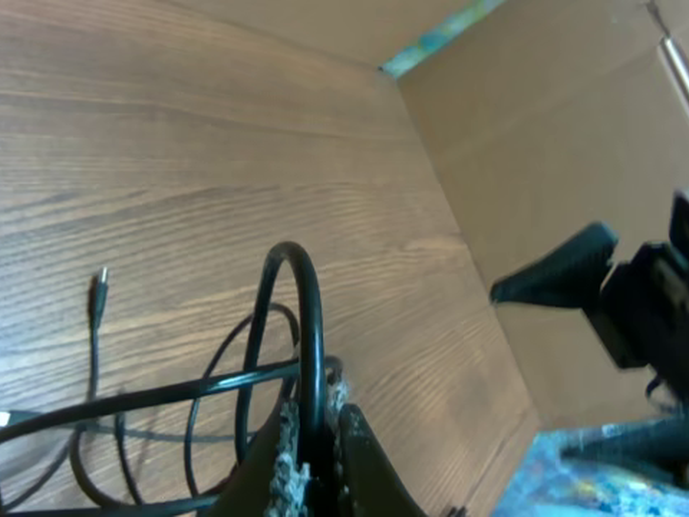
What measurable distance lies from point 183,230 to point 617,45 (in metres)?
0.771

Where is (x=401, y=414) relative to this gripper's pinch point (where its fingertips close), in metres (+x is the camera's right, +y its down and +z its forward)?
(0.080, 0.175, 0.534)

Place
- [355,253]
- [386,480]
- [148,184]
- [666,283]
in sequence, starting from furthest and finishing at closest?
1. [355,253]
2. [148,184]
3. [666,283]
4. [386,480]

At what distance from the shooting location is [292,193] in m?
0.625

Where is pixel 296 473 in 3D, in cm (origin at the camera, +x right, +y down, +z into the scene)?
(-0.7, 3.1, 6.6)

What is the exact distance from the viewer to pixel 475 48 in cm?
93.1

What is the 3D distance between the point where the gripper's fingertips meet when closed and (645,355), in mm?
267

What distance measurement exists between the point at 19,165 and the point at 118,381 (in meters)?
0.196

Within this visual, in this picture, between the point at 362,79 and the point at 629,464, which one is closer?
the point at 629,464

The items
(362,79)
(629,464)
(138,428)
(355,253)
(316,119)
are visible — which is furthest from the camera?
(362,79)

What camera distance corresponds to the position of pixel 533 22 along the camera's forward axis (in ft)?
2.831

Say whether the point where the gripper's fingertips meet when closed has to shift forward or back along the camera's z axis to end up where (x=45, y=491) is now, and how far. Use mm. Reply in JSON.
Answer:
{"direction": "forward", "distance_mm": 215}

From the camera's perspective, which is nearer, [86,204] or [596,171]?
[86,204]

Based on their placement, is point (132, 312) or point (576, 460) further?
point (132, 312)

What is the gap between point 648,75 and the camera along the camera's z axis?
2.529ft

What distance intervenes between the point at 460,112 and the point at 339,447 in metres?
0.983

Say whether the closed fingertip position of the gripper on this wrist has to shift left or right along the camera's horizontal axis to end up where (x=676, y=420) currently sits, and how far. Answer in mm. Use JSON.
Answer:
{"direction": "right", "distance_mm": 155}

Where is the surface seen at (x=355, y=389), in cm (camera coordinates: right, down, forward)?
(1.3, 16.3, 57.9)

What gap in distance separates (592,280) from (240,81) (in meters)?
0.512

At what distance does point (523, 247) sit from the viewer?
928 millimetres

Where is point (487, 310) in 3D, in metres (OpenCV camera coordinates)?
(0.288, 0.106, 0.953)

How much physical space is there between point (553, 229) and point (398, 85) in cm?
45.1

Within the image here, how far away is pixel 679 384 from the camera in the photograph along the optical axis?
264mm

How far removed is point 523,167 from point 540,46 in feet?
0.714

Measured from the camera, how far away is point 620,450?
0.225 metres

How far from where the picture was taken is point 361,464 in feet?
0.219

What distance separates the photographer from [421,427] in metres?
0.651
